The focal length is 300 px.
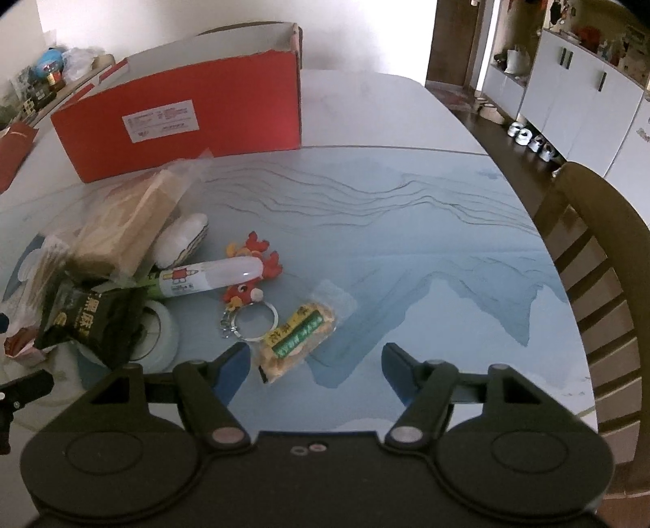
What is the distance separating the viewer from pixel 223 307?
0.189 m

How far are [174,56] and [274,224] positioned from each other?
0.359 meters

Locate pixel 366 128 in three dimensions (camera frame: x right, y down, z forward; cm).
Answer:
(5.6, -17.3, 31.7)

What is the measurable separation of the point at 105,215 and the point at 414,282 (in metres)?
0.231

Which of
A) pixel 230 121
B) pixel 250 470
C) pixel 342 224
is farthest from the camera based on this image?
pixel 230 121

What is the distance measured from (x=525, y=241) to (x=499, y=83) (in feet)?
8.871

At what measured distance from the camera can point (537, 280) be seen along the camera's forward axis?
0.199 metres

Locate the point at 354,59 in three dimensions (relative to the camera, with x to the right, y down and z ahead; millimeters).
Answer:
(140, -842, 946)

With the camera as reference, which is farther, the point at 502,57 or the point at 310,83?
the point at 502,57

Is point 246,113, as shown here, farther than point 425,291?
Yes

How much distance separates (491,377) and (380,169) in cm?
23.4

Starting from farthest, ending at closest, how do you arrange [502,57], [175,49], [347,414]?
[502,57] > [175,49] > [347,414]

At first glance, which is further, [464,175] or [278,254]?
[464,175]

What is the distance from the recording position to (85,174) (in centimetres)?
27.1

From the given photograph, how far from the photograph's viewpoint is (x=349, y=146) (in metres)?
0.295

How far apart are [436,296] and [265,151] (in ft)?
0.707

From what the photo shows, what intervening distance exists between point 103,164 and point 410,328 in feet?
1.165

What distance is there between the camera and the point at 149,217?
172 millimetres

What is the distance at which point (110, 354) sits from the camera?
0.449 feet

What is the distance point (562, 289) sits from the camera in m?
0.194

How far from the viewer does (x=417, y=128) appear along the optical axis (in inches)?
12.74

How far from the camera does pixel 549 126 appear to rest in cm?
146.4

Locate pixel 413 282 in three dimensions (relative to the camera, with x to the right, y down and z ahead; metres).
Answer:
(0.065, 0.004, 0.199)
